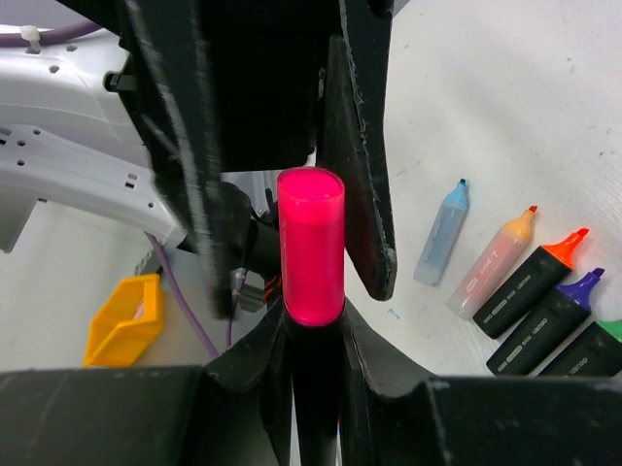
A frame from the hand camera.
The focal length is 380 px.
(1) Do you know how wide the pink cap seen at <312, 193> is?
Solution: about 1.4 centimeters
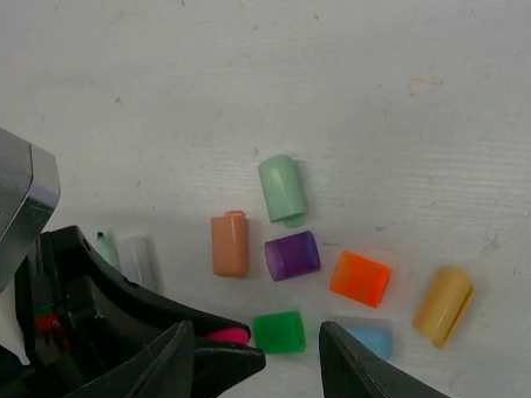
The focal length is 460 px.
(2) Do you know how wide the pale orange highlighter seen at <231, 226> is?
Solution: about 2.4 centimeters
